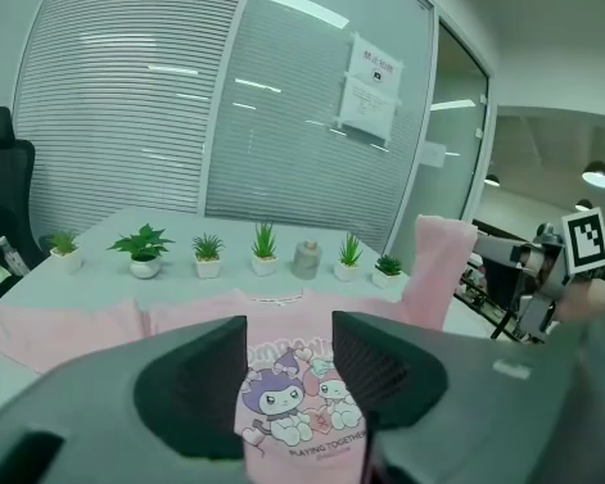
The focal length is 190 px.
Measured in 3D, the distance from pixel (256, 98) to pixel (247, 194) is 41 cm.
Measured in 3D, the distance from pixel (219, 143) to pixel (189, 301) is 63 cm.
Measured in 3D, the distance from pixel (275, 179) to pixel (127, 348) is 83 cm.
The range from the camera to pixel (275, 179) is 81 cm.
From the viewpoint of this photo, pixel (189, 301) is 31 cm away.
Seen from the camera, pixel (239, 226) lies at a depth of 71 cm.
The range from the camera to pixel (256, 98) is 64 cm.
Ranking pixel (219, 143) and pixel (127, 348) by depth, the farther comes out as pixel (219, 143).
